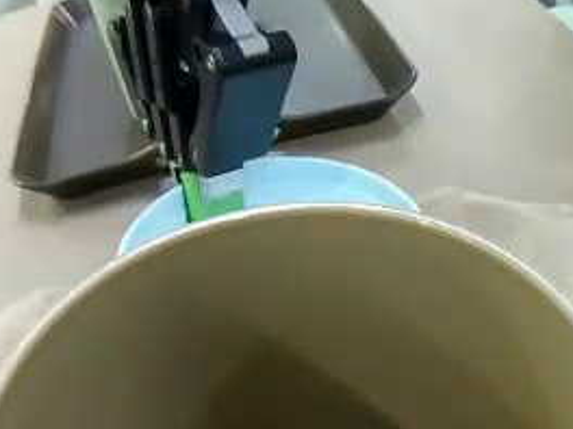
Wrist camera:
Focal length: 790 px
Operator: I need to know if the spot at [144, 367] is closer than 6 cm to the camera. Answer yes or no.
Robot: No.
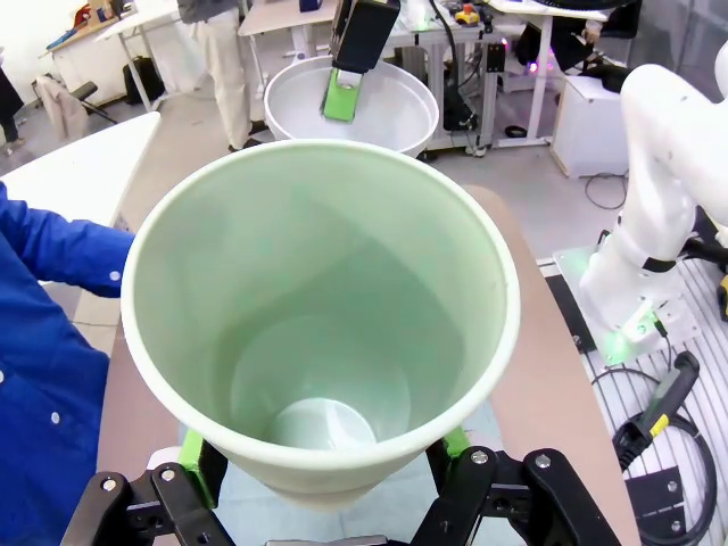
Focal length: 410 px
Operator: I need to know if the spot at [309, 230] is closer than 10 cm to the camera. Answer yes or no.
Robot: No.
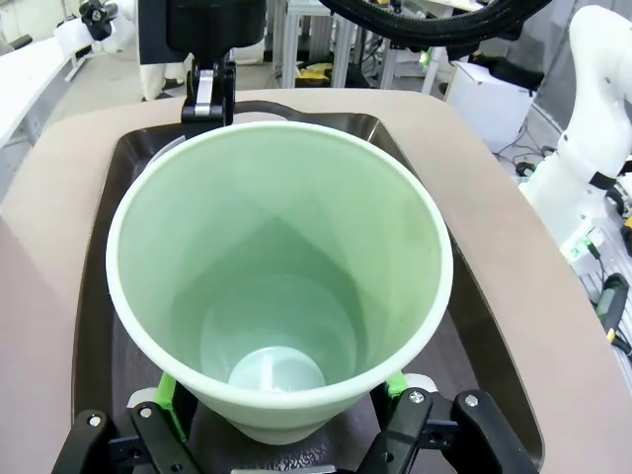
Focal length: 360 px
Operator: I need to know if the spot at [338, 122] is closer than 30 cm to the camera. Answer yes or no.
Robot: No.
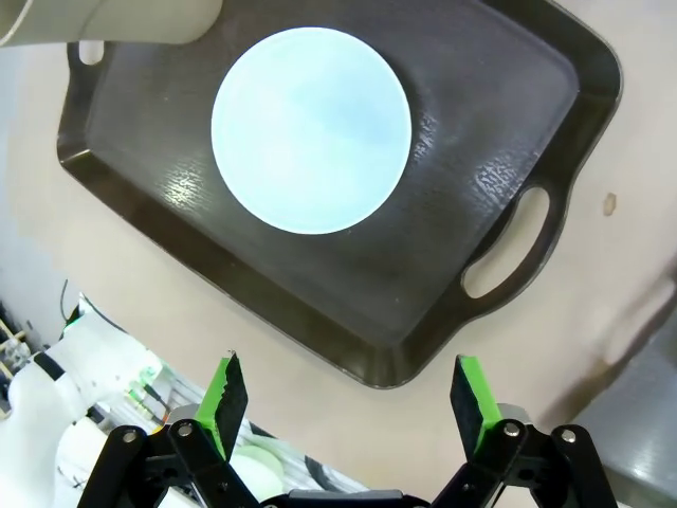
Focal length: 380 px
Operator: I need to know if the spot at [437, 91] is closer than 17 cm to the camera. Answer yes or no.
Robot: No.
